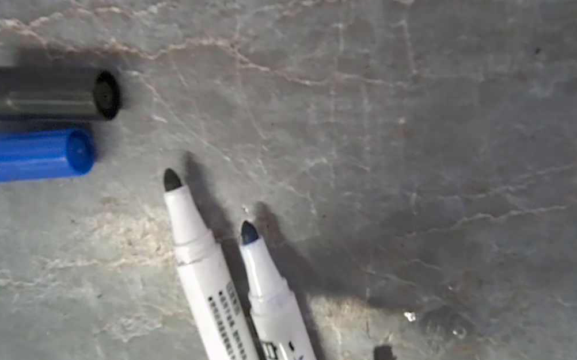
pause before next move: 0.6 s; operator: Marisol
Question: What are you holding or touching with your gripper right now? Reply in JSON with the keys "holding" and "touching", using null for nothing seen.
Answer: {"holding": null, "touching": null}

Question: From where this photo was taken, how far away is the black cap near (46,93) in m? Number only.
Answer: 0.102

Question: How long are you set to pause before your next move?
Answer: 0.6 seconds

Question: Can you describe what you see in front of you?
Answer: I see a grey, marbled surface with pale veins running across it. Two white-bodied markers, one with a black tip and one with a blue tip, reach in from the bottom edge. A black cylindrical piece and a blue one, which look like marker caps, stick in from the left.

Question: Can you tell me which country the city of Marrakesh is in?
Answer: Marrakesh is in Morocco.

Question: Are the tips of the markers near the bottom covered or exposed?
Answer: Both of their tips are exposed.

